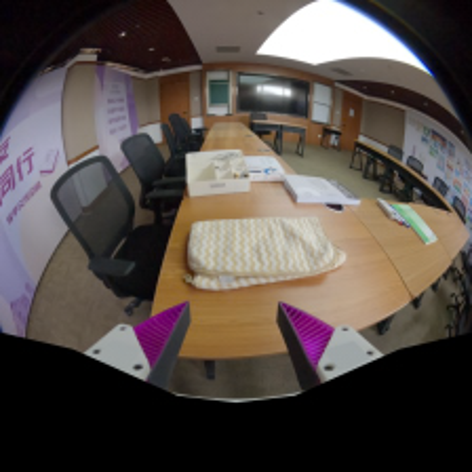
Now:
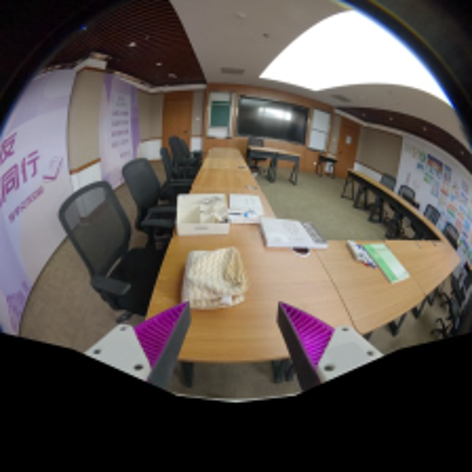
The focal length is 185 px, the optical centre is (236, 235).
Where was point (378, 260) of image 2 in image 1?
[409, 220]
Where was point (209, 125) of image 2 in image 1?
[208, 104]
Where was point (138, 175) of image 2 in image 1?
[139, 150]
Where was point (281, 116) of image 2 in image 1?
[281, 93]
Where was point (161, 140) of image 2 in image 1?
[160, 122]
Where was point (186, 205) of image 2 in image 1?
[197, 163]
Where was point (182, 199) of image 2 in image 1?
[192, 157]
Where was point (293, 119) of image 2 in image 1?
[294, 94]
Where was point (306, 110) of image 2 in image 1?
[306, 85]
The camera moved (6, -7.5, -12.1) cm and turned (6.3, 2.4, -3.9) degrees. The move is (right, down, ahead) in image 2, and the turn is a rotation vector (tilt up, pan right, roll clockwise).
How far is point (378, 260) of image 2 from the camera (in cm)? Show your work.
In image 1: (409, 220)
Lens distortion: too large to triangulate
Estimated depth ≈ 68.2 cm
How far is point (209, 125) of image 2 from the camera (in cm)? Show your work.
In image 1: (208, 104)
Lens distortion: too large to triangulate
Estimated depth ≈ 480.7 cm
